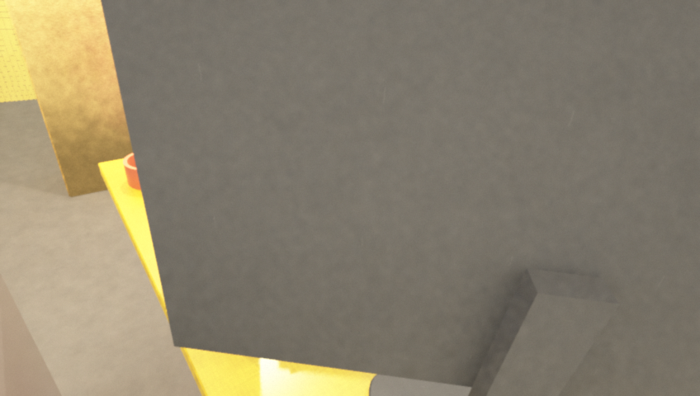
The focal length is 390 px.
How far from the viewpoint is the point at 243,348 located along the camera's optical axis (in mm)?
365

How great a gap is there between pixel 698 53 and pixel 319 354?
33.9 centimetres

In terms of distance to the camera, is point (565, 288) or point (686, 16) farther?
point (565, 288)

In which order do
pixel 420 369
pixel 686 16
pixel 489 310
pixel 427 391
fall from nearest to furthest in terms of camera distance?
pixel 686 16, pixel 489 310, pixel 420 369, pixel 427 391

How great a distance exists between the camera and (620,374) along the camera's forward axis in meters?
0.341

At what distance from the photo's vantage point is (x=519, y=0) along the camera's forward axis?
0.198m

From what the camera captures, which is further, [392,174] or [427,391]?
[427,391]

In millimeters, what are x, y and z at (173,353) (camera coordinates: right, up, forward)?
(-607, -536, 1357)

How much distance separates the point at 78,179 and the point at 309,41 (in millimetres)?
2264

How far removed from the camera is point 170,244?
11.97 inches

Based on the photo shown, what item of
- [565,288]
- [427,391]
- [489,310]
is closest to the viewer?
[565,288]

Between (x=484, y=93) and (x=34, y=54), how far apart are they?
2107 millimetres

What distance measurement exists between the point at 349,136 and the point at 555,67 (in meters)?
0.120

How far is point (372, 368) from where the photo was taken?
36.5 centimetres

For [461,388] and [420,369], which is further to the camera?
[461,388]

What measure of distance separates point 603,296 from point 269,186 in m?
0.240

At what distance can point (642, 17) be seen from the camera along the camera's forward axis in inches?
7.79

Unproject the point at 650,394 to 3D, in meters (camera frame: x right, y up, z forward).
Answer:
(0.268, -0.176, 0.352)

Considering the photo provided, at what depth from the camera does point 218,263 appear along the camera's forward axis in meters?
0.311

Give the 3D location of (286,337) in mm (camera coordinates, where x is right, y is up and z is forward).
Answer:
(-56, -124, 351)

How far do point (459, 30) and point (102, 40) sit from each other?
2.075 metres

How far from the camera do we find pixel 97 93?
6.181 ft

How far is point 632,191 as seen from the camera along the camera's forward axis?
249 mm
